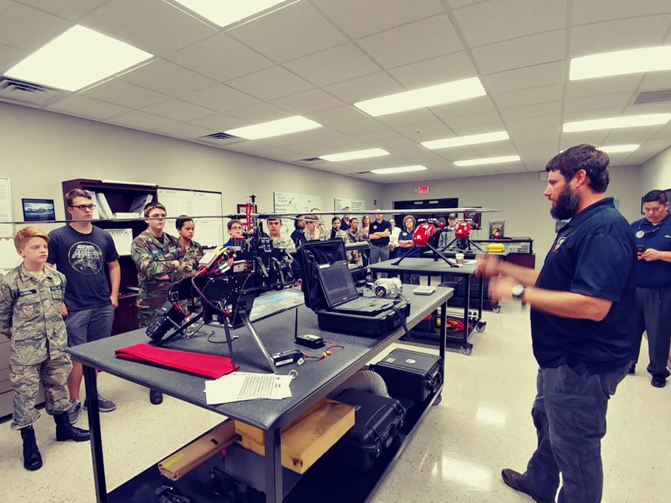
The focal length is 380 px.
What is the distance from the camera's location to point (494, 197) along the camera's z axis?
10916 mm

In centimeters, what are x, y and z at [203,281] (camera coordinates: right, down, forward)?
(-53, 12, 143)

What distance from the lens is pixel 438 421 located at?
263cm

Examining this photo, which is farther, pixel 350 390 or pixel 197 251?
pixel 197 251

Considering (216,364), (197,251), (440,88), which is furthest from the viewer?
(440,88)

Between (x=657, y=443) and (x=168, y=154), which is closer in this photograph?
(x=657, y=443)

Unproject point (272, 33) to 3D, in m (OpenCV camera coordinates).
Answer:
(-0.44, -1.40, 2.58)

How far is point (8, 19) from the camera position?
83.2 inches

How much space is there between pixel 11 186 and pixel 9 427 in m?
2.28

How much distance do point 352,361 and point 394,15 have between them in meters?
2.14

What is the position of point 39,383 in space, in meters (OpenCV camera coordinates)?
(-1.81, 0.80, 2.03)

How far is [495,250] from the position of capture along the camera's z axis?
14.9 feet

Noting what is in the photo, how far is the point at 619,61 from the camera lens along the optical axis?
135 inches

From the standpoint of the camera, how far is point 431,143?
252 inches

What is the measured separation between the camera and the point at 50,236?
254 cm

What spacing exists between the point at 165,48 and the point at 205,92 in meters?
0.88

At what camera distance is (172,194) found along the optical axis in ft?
16.5

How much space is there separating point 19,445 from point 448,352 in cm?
387

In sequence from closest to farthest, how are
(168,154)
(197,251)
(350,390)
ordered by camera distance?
(350,390) < (197,251) < (168,154)

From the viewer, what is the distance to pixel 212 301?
139cm

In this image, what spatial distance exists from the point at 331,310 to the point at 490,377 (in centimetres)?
235

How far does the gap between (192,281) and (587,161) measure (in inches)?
62.0

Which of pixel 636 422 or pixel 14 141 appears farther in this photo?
pixel 14 141
